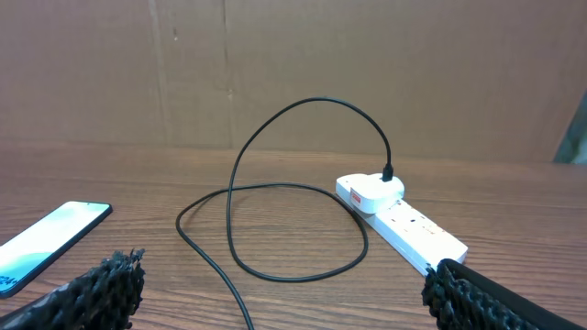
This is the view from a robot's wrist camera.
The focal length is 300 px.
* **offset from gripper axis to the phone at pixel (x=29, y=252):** left 30.7 cm; down 16.6 cm
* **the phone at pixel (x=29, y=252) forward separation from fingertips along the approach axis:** 19.7 cm
